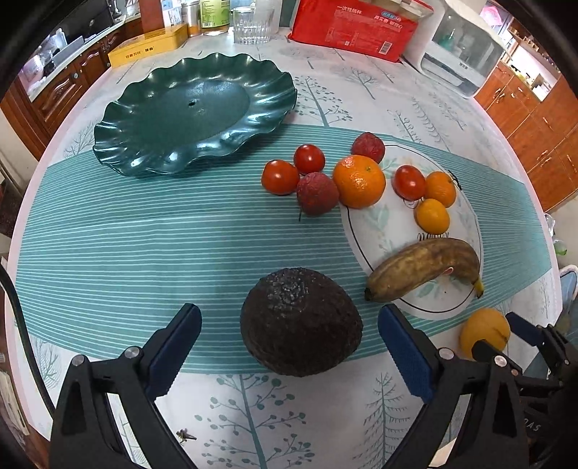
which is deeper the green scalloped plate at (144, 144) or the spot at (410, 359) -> green scalloped plate at (144, 144)
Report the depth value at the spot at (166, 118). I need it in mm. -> 194
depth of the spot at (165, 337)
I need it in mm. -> 76
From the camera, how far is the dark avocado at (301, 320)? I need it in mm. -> 98
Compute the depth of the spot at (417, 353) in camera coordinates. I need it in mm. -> 70
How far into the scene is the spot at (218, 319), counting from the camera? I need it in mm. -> 141
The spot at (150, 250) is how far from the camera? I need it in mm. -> 150
